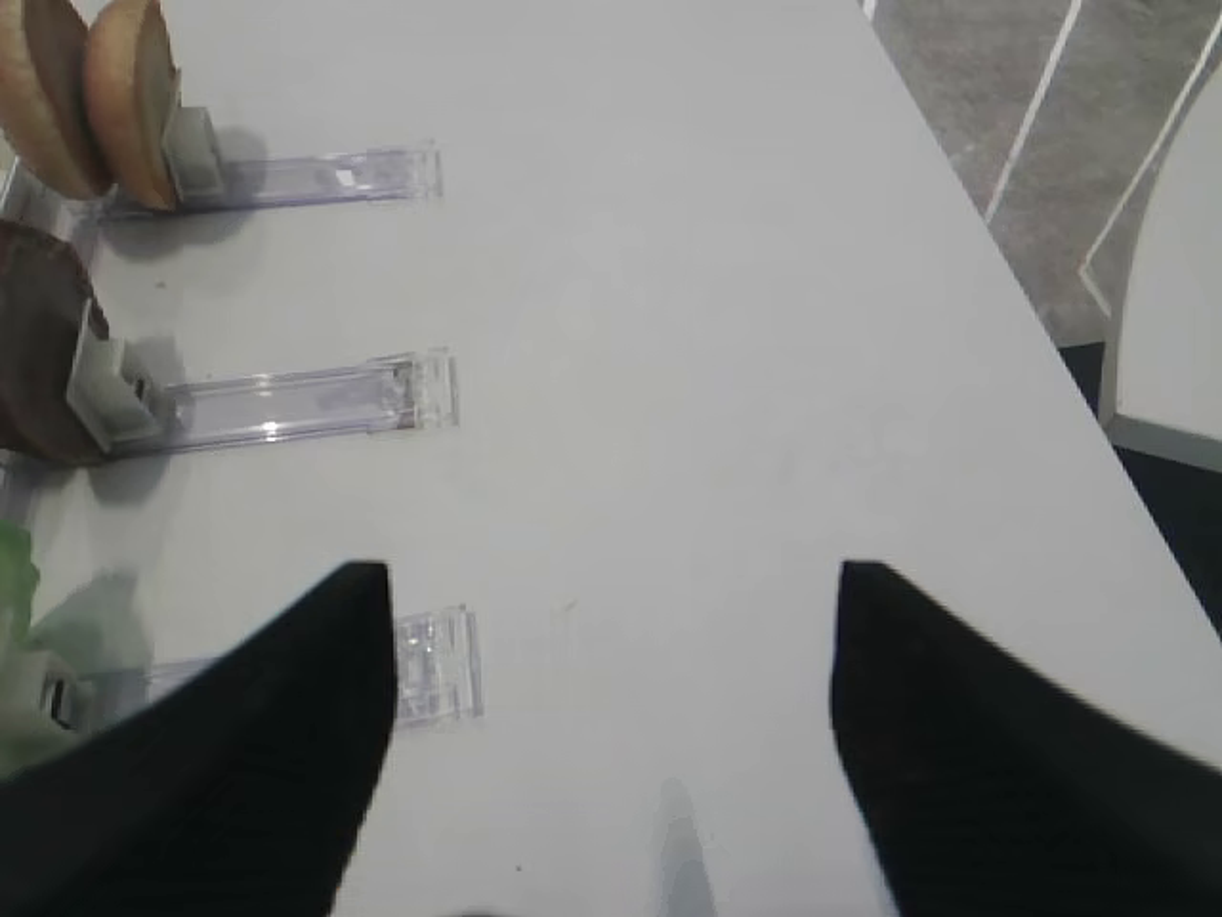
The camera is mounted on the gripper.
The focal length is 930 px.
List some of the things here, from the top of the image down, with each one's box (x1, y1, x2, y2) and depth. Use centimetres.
1. round brown cookie: [0, 0, 113, 199]; 38.2 cm
2. round brown cookie: [84, 0, 178, 210]; 39.2 cm
3. clear plastic rail: [97, 145, 441, 220]; 48.6 cm
4. round brown cookie: [0, 220, 105, 466]; 33.7 cm
5. clear plastic rail: [111, 352, 456, 458]; 40.3 cm
6. green object: [0, 520, 40, 659]; 31.1 cm
7. clear plastic rail: [78, 606, 483, 732]; 33.2 cm

